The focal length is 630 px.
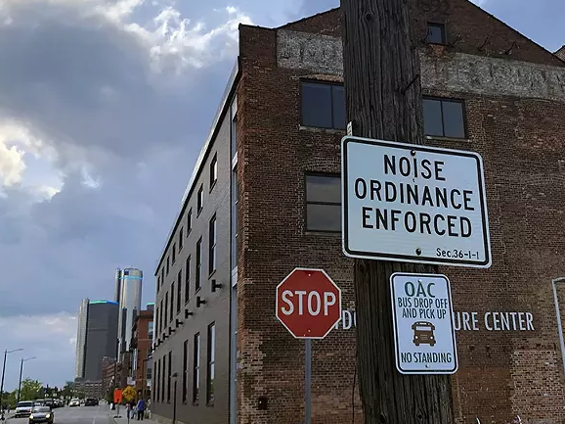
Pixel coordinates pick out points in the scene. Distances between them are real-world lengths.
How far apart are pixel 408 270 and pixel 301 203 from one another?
54.1ft

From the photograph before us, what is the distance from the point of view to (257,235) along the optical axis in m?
18.8

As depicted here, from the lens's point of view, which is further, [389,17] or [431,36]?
[431,36]

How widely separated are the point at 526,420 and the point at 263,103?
12.6 m

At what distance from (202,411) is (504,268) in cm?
1279

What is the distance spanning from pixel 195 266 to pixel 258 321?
1282cm

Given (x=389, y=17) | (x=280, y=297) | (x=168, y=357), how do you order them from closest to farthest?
(x=389, y=17) < (x=280, y=297) < (x=168, y=357)

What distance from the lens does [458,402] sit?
60.6ft

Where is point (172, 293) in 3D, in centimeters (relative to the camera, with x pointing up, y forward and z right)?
(-516, 4047, -698)

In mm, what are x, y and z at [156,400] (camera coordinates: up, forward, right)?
(-13747, 46620, -9188)

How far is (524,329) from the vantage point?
19704 mm

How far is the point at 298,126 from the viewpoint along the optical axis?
20.1 meters

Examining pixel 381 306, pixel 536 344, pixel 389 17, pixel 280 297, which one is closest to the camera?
pixel 381 306

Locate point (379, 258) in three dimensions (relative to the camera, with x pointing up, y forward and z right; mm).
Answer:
(-210, 2869, 444)

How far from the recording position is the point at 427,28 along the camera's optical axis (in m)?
22.1

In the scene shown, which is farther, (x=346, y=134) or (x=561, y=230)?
(x=561, y=230)

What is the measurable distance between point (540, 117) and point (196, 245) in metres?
16.3

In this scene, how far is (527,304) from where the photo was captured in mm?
19981

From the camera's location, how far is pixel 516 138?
21.8 m

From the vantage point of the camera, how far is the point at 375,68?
334cm

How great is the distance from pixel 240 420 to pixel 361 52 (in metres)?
15.7

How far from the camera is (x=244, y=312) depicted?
18060mm

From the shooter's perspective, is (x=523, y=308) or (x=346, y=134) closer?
(x=346, y=134)
